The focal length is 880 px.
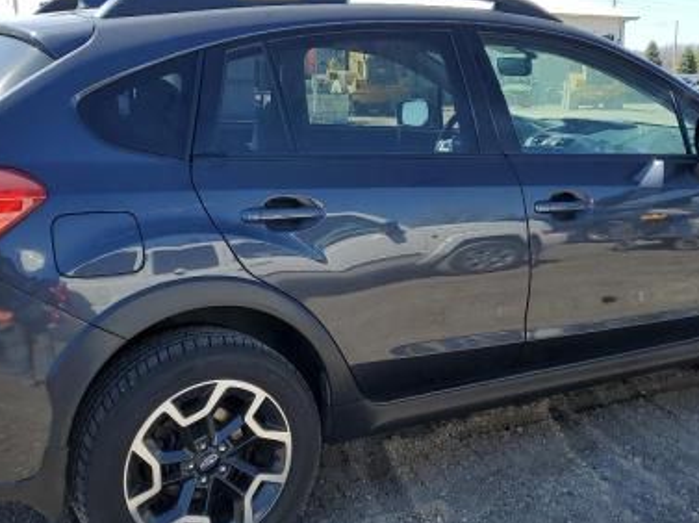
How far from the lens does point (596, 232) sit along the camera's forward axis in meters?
3.27

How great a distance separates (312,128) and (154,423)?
1.05m

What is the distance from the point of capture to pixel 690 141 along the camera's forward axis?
3.63m

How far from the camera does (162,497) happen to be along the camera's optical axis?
8.96 feet

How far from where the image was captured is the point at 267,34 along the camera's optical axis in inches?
112

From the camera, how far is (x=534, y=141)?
10.7 feet

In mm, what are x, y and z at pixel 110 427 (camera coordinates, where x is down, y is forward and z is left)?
(476, 2511, 685)

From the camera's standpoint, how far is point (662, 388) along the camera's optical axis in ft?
14.0

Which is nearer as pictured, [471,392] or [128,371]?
[128,371]

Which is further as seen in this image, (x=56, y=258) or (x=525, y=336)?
(x=525, y=336)

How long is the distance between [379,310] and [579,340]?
0.95m

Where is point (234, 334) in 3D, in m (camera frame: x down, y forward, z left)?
(0.23, 2.71, 0.36)

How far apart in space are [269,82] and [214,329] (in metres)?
0.81

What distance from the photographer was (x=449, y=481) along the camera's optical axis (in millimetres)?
3364

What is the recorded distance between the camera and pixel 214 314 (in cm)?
273

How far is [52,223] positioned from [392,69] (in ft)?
4.27

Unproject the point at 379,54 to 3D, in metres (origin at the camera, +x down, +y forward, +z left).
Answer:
(-0.72, 3.06, -0.10)

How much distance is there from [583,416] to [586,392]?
0.94ft

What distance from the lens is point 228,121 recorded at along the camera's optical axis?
106 inches

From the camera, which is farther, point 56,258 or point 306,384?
point 306,384

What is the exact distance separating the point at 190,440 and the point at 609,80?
85.3 inches
